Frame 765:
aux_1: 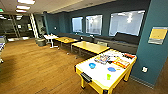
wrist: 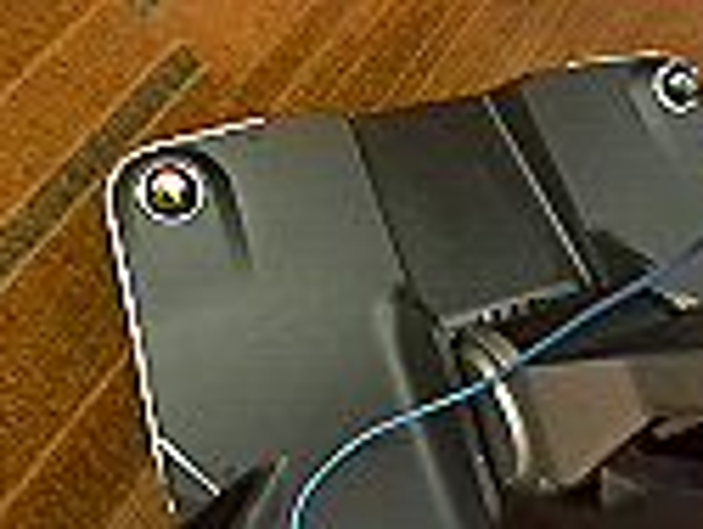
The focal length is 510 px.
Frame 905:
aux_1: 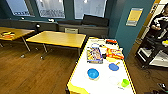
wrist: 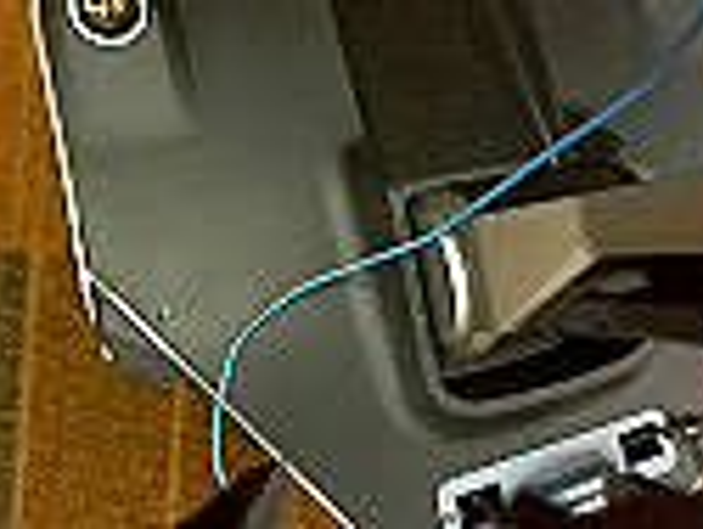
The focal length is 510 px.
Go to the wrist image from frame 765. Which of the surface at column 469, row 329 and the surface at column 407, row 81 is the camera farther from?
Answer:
The surface at column 407, row 81
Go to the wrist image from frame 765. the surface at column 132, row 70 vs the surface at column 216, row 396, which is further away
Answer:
The surface at column 132, row 70
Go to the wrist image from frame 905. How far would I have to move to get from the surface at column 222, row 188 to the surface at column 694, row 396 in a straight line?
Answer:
0.458m
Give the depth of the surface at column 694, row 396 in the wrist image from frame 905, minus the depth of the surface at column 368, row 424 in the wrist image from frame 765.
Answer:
0.064m
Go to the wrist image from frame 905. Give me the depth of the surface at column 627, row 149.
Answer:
0.478m
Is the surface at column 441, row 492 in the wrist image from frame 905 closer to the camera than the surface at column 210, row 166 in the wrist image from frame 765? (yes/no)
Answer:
Yes
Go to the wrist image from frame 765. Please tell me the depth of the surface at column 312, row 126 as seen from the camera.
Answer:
0.479m
